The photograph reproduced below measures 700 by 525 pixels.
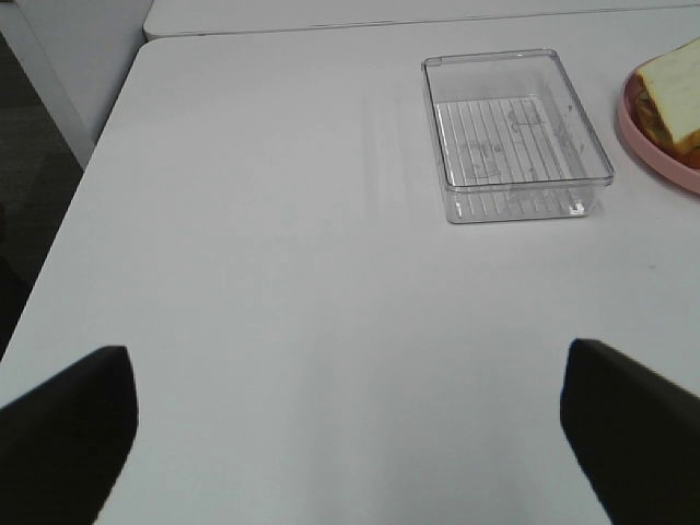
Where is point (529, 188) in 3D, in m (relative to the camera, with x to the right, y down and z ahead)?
(0.145, -0.040, 0.432)

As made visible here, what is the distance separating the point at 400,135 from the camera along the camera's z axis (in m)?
0.550

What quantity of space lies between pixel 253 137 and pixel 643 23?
1.600 feet

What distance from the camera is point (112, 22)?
25.14 inches

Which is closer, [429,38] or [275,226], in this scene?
[275,226]

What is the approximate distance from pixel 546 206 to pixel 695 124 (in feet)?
0.506

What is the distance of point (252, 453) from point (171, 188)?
27.0cm

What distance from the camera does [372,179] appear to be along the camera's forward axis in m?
0.511

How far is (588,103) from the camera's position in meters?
0.564

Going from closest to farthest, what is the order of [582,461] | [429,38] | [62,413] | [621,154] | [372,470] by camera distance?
[62,413], [582,461], [372,470], [621,154], [429,38]

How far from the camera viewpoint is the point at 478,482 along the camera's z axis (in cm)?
33.3

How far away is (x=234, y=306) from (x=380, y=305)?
4.50 inches

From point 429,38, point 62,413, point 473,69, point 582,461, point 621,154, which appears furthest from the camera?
point 429,38

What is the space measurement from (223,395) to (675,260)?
0.363 metres

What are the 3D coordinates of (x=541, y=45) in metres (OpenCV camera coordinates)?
(0.227, -0.226, 0.637)

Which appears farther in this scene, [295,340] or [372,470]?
[295,340]

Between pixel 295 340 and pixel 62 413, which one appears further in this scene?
pixel 295 340

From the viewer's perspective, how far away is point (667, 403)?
89 mm

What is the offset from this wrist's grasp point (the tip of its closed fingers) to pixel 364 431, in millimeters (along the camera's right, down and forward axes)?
(11, 95, 236)

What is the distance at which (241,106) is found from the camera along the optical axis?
0.594 meters

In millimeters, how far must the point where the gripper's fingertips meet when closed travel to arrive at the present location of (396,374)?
271

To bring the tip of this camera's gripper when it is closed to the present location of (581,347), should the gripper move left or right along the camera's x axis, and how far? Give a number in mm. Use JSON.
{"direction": "right", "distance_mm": 49}

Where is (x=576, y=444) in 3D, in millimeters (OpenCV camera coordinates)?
(49, 44, 116)

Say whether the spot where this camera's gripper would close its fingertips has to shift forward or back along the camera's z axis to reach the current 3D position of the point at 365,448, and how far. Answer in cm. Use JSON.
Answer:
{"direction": "forward", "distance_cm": 22.9}

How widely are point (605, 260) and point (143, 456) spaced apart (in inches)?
14.57

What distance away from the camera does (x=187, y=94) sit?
0.615 metres

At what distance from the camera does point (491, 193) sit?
17.04 inches
